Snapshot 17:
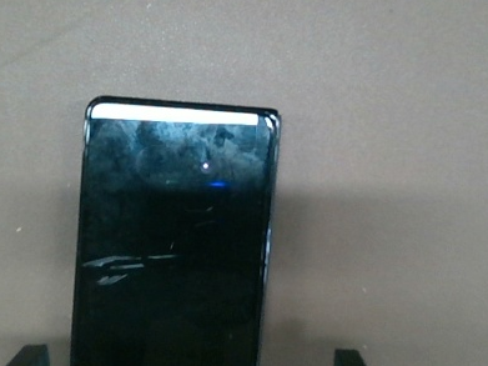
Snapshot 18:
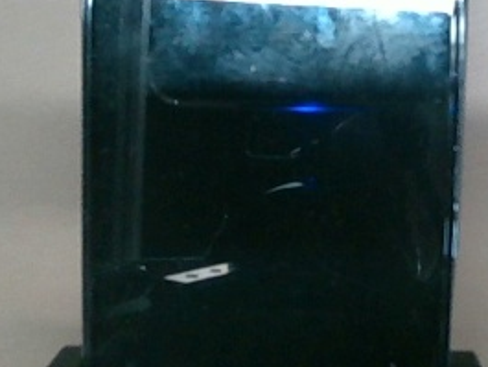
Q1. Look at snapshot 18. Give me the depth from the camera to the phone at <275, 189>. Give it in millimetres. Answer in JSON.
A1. {"estimate_mm": 133}

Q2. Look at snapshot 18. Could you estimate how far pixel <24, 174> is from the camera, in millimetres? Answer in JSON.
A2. {"estimate_mm": 206}

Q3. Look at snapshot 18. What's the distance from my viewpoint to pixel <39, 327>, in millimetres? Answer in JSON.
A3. {"estimate_mm": 214}

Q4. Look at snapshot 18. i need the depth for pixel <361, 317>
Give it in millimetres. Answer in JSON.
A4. {"estimate_mm": 137}

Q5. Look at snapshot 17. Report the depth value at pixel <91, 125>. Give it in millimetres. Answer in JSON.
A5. {"estimate_mm": 168}

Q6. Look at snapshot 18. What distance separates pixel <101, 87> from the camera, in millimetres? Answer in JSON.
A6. {"estimate_mm": 132}

